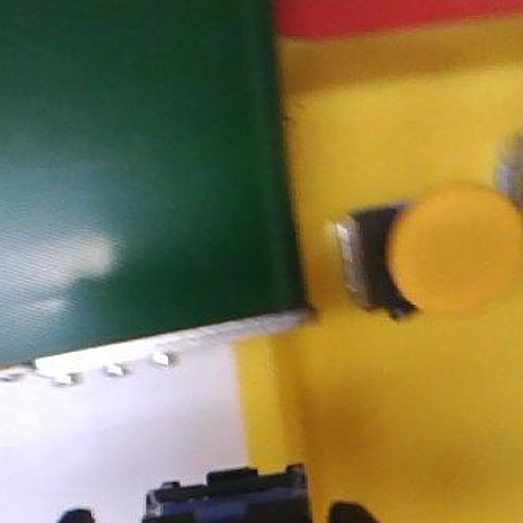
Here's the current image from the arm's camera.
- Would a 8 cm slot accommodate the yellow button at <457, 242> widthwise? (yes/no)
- yes
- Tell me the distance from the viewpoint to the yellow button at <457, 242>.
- about 8.6 in
